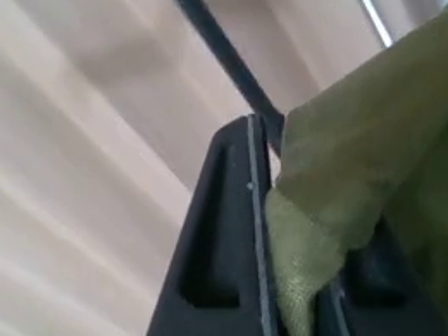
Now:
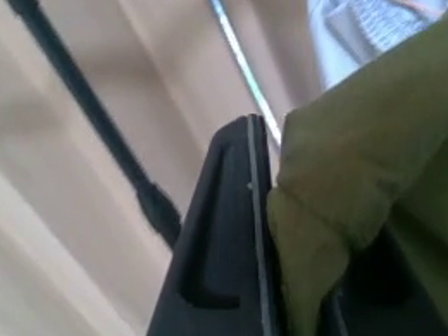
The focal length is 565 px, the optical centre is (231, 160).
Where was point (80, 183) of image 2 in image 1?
[194, 121]
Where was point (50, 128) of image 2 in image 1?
[162, 67]
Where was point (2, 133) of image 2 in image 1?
[117, 76]
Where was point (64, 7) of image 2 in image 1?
out of view
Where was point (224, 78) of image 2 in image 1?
out of view
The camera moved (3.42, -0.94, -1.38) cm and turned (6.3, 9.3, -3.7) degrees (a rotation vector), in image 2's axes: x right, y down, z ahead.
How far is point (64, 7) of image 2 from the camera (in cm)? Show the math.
In image 1: out of view, so can't triangulate
Depth ≈ 64.7 cm
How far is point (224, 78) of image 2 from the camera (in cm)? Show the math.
In image 1: out of view, so can't triangulate
Depth ≈ 72.7 cm
